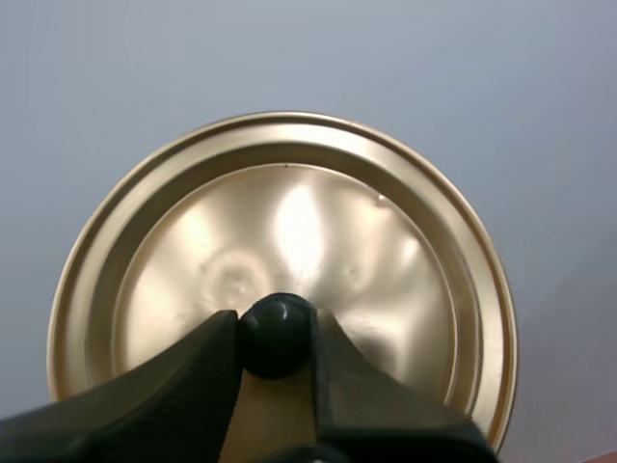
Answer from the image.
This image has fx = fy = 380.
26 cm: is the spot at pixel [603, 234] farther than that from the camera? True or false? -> True
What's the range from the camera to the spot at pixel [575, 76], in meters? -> Approximately 0.370 m
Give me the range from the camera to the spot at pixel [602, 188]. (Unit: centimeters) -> Approximately 41.5 cm
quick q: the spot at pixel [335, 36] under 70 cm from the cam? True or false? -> True
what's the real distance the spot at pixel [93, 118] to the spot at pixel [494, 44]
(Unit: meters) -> Approximately 0.386 m
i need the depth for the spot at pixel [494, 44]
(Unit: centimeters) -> Approximately 35.0 cm
